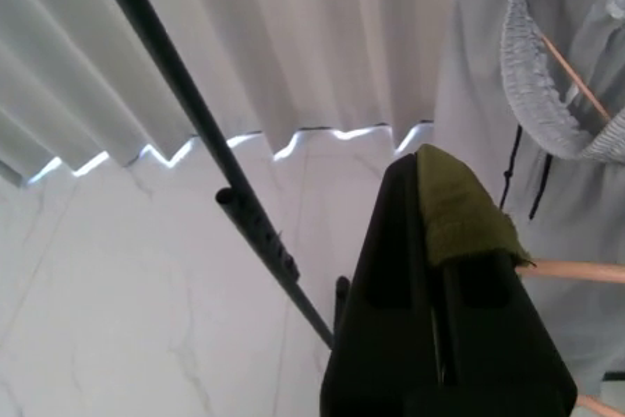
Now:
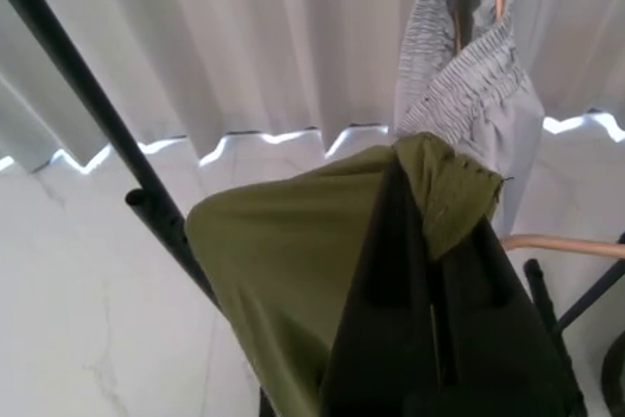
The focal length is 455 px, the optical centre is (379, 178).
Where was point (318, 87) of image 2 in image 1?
[390, 83]
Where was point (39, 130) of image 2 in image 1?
[131, 126]
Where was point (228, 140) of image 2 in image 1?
[300, 135]
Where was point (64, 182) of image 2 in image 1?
[152, 175]
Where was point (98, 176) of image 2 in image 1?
[181, 170]
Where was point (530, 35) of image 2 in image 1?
hidden
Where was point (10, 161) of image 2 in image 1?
[106, 155]
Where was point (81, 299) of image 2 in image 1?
[166, 285]
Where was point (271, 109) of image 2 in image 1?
[342, 105]
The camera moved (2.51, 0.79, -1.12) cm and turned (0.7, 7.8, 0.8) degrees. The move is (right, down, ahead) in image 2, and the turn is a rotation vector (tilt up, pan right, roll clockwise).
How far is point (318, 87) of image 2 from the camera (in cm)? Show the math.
In image 1: (390, 83)
Lens distortion: small
Corrected for the turn = (390, 83) rotated by (-0.7, -7.8, -0.8) degrees = (327, 89)
Shift in x = 327 - 318 = 9 px, too small to triangulate
Depth: about 130.9 cm
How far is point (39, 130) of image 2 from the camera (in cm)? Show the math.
In image 1: (131, 126)
Lens distortion: small
Corrected for the turn = (131, 126) rotated by (-0.7, -7.8, -0.8) degrees = (43, 131)
Shift in x = 43 - 39 = 4 px, too small to triangulate
Depth: about 137.6 cm
